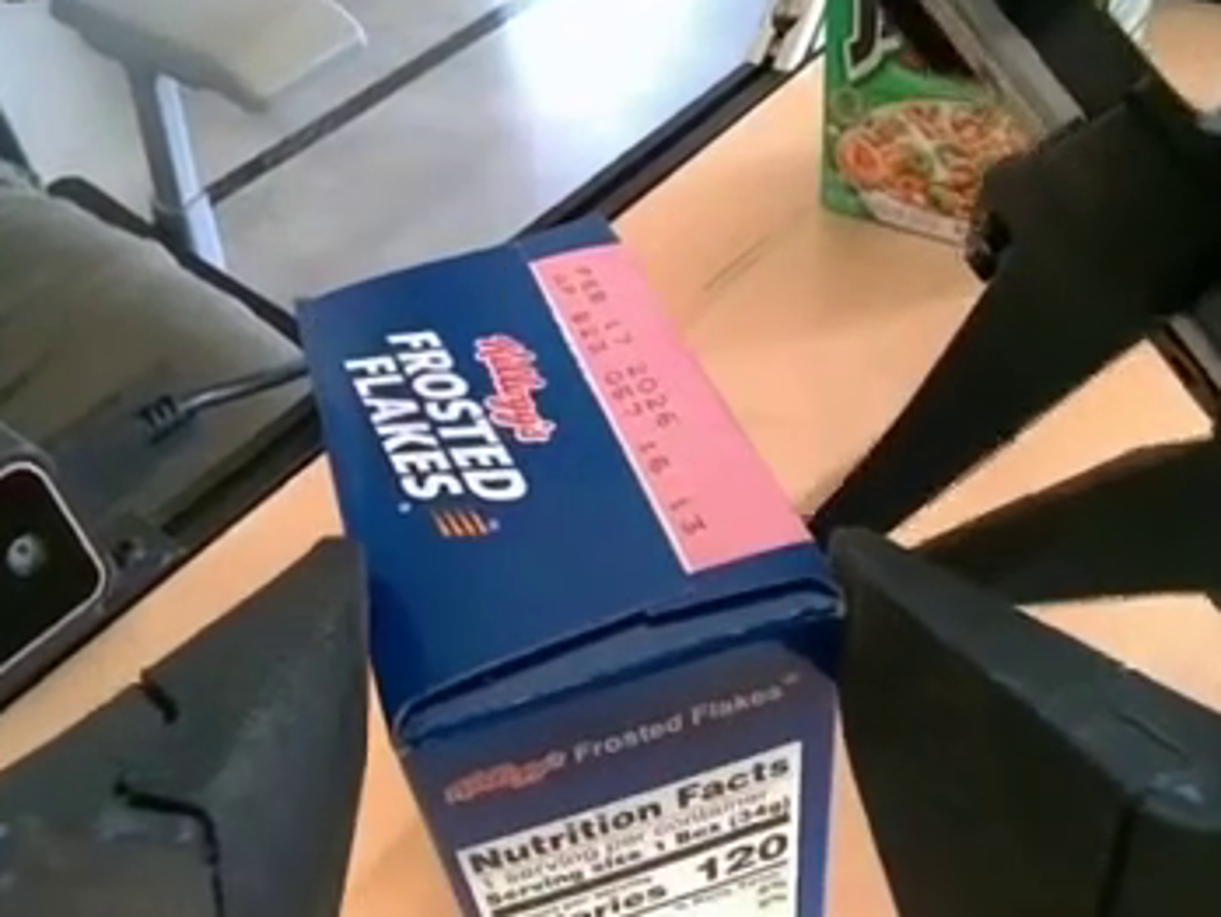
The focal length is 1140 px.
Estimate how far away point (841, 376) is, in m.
0.29
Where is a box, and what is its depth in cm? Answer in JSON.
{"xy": [600, 579], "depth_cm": 10.1}
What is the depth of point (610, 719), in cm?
9.7
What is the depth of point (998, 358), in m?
0.15
